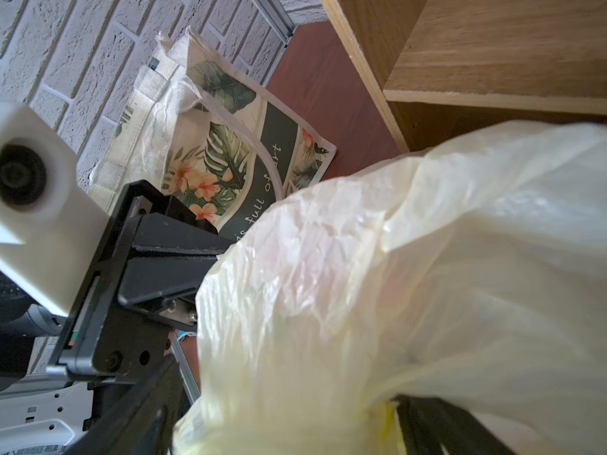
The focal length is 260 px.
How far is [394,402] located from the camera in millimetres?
77

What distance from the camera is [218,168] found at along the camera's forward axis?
0.889 ft

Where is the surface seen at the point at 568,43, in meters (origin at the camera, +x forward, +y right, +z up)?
(0.136, 0.131, 0.086)

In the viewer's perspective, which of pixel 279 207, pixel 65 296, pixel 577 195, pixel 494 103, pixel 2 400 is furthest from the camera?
pixel 2 400

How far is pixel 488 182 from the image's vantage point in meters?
0.064

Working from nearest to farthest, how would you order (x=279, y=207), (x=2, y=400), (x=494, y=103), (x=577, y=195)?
(x=577, y=195) < (x=279, y=207) < (x=494, y=103) < (x=2, y=400)

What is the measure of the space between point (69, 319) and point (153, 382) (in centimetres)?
7.6

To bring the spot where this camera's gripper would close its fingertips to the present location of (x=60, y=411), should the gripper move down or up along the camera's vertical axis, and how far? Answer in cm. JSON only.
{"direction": "down", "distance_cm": 18.2}

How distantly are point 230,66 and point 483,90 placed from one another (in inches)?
9.68

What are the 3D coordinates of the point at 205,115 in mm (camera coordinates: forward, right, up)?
(240, -96, 103)

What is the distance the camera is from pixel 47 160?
85mm

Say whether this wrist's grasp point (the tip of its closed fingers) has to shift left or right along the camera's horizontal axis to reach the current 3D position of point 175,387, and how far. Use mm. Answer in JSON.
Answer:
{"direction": "left", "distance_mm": 35}

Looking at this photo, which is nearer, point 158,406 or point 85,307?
point 158,406

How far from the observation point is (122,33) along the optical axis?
1.480 ft

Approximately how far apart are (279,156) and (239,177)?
7.3 centimetres

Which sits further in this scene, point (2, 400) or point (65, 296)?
point (2, 400)

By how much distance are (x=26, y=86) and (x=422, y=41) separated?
0.600m

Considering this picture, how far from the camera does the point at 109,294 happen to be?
11.2cm

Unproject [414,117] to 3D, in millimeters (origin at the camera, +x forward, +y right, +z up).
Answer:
(236, 99, 93)

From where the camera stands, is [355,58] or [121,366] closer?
[121,366]

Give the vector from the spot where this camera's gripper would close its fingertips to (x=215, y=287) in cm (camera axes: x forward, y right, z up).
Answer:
(-0.9, -2.2, 2.9)

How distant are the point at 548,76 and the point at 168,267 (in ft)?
0.683

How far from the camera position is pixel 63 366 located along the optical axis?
0.337 ft

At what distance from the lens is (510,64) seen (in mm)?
148

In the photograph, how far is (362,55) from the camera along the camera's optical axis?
0.166 meters

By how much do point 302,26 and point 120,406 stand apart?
71.5 centimetres

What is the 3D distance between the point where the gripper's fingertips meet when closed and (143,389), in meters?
0.045
